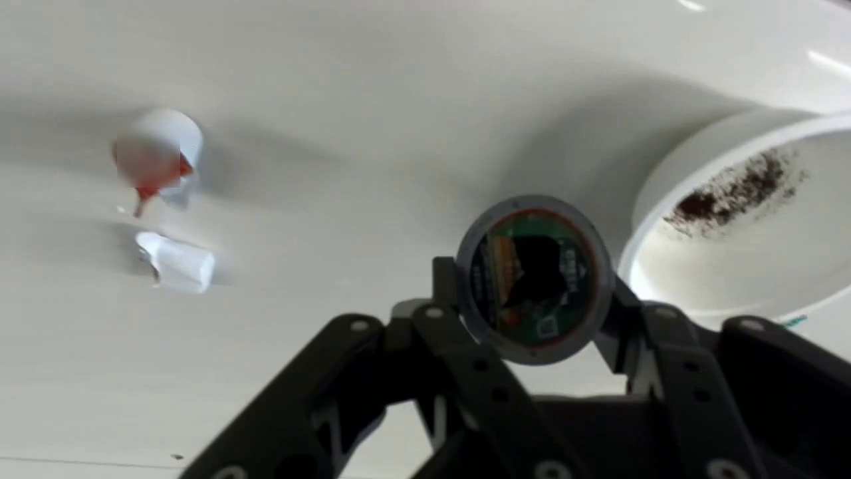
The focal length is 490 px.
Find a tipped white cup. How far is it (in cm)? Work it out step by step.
Pixel: (183, 265)
Edges: (164, 286), (179, 241)
Size in the image = sqrt((179 - 164)^2 + (286 - 241)^2) = 47 px
Physical size ≈ 2.8 cm
Distance from the camera = focal length * physical size / size in the image = 490 * 2.8 / 47 = 29.2 cm
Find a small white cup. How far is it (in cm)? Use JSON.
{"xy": [180, 130], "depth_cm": 23.0}
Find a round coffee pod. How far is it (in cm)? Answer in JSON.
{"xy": [532, 332], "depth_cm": 14.5}
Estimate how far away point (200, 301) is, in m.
0.34
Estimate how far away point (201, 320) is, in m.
0.35
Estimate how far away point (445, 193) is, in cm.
27.8
